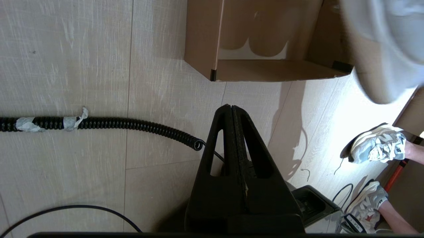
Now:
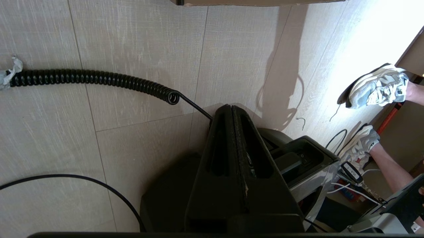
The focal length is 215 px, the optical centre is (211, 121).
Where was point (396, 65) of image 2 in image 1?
[394, 125]
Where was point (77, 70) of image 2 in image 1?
[125, 118]
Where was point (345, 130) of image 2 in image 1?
[351, 184]
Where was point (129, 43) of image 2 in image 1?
[165, 100]
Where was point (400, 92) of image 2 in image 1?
[399, 150]
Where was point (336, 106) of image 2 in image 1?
[339, 160]
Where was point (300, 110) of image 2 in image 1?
[305, 161]
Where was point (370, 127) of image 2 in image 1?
[377, 183]
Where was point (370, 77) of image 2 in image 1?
[369, 134]
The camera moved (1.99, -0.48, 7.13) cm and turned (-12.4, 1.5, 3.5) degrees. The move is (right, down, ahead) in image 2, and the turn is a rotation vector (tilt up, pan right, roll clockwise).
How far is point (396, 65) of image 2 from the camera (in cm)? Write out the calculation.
Same point in image 1: (394, 125)
Lens distortion: small
With the camera's turn undone = (394, 125) rotated by (12.4, -1.5, -3.5) degrees = (387, 67)
Shift in x = 387 - 396 = -9 px, too small to triangulate
Depth by eye ≈ 90.9 cm
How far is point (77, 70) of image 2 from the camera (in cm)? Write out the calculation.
Same point in image 1: (125, 118)
Lens distortion: small
With the camera's turn undone = (125, 118) rotated by (12.4, -1.5, -3.5) degrees = (115, 76)
Shift in x = 115 - 77 = 38 px
Pixels from centre = 115 - 211 = -96 px
Depth = (focal length × move right - pixels from centre × move ahead) / shift = (215 × 1.99 - (-96) × 7.13) / 38 = (427.85 - (-684.48)) / 38 = 1112.33 / 38 = 29.3 cm
